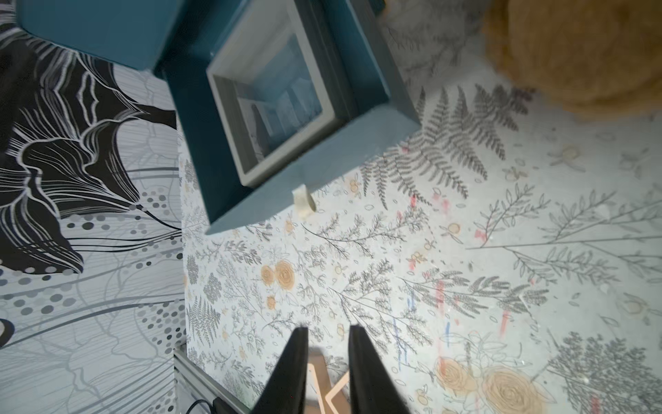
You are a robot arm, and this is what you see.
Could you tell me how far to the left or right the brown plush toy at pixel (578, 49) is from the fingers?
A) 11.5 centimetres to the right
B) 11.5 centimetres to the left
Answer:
A
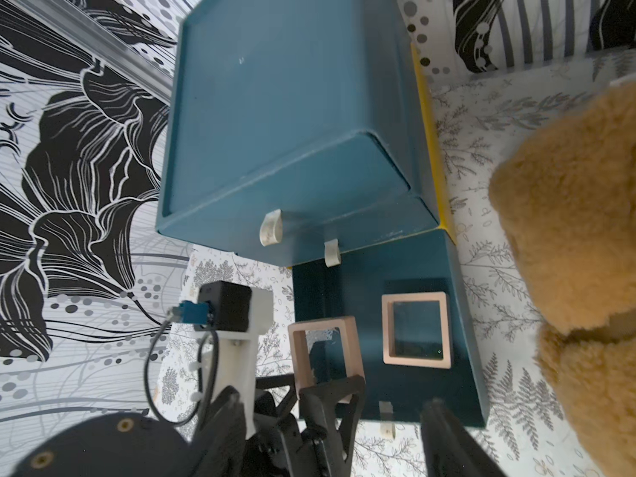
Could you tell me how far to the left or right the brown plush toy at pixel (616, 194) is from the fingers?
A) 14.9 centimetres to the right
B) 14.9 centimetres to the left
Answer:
A
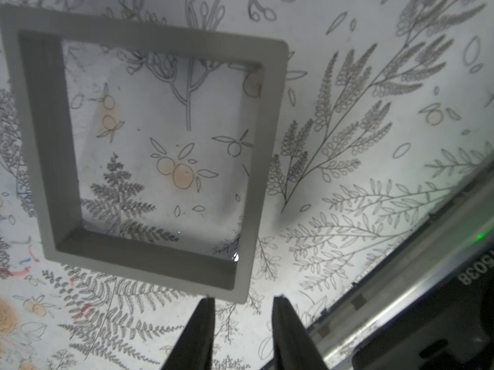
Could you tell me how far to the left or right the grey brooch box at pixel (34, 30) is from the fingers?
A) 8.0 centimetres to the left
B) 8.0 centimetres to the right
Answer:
A
